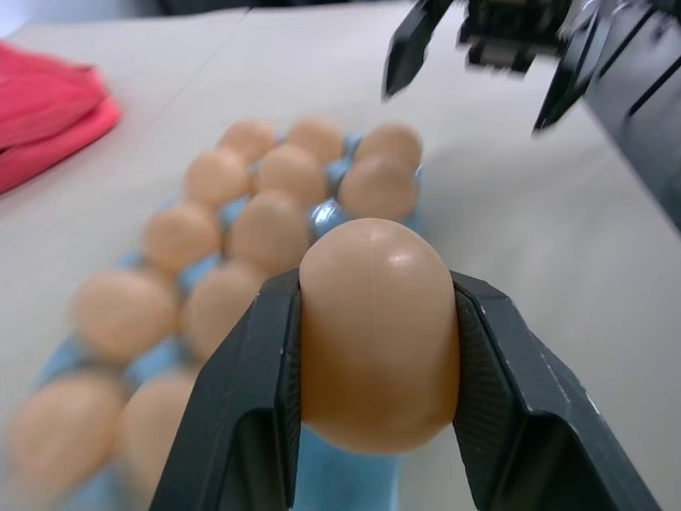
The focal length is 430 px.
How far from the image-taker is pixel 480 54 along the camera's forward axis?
0.807ft

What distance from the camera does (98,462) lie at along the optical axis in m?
0.137

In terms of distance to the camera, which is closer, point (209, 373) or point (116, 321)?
point (209, 373)

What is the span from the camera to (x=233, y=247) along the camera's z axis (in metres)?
0.213

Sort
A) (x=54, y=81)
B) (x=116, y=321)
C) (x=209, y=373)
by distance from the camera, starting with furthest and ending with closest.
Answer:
(x=54, y=81), (x=116, y=321), (x=209, y=373)

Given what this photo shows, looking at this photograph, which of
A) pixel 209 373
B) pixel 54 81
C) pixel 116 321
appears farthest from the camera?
pixel 54 81

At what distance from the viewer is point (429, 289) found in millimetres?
84

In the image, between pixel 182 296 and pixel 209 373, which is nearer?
pixel 209 373

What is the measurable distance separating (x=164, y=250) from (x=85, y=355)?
0.197ft

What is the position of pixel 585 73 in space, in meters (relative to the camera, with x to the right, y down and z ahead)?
(0.127, -0.094, 0.216)

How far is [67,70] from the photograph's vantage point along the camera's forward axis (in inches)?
16.94

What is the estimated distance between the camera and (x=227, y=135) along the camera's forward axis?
12.04 inches

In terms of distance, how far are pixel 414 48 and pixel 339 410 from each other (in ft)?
0.730

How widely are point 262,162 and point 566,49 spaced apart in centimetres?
17.9

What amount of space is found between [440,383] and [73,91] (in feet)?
1.504

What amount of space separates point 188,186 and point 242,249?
80 mm

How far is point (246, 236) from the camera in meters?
0.212

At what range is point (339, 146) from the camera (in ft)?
0.928

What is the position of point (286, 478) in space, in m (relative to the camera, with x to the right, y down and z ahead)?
(-0.009, 0.035, 0.067)

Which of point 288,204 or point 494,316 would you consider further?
point 288,204

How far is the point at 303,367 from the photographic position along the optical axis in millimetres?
84

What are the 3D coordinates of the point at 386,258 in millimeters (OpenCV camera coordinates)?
(9, 1, 85)
